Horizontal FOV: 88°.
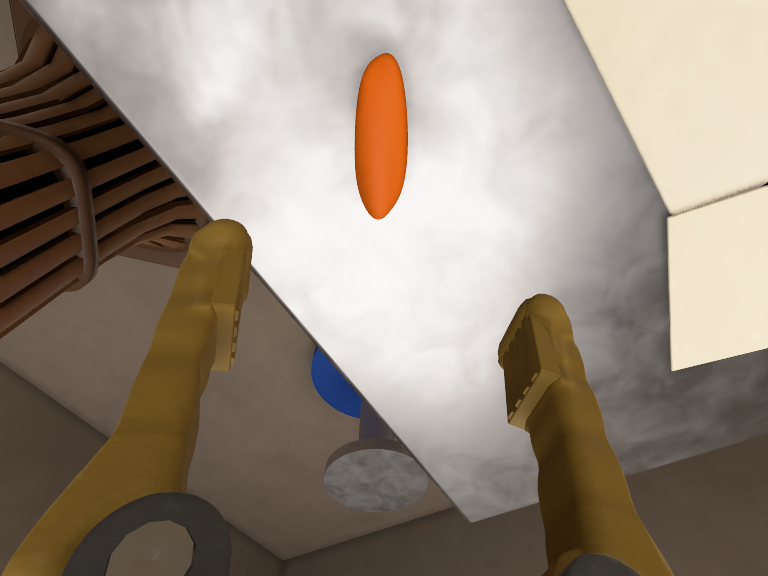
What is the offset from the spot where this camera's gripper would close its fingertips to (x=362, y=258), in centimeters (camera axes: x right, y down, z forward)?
(-1.7, -2.5, 16.9)

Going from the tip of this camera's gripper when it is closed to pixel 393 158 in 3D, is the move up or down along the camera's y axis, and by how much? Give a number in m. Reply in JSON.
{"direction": "up", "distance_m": 0.082}

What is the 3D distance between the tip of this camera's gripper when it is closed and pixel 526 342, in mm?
47

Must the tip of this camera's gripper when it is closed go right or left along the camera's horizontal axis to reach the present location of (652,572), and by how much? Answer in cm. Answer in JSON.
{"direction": "right", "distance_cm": 4.4}

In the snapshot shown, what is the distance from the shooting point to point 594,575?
6.0 centimetres

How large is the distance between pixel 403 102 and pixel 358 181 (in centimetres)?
5.7

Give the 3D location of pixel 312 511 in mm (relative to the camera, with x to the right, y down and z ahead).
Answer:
(-326, 1019, 1825)

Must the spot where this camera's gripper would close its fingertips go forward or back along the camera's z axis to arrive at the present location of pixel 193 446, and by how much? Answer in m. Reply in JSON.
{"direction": "back", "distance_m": 0.059}

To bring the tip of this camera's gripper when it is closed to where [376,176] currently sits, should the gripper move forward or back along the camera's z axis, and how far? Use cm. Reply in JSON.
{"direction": "forward", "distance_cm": 11.5}

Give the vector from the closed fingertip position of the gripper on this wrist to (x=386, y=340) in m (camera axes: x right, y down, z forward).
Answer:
(0.002, 0.043, 0.210)

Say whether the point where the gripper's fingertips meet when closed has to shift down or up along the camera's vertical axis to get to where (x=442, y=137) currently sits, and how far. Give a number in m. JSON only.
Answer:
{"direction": "up", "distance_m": 0.100}

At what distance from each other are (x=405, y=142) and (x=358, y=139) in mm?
29

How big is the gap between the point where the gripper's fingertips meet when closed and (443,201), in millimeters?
164

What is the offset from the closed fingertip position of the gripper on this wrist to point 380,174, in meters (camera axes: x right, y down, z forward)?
(-0.003, -0.073, 0.114)

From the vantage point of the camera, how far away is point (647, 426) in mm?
402

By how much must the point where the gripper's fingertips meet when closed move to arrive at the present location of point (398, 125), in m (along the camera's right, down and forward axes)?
(0.008, -0.099, 0.101)

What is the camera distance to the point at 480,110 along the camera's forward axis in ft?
0.822

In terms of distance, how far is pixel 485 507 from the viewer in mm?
476

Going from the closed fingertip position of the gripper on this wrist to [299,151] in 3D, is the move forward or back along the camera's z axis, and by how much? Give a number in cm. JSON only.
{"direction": "forward", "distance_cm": 12.8}

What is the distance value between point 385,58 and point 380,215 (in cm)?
9.2
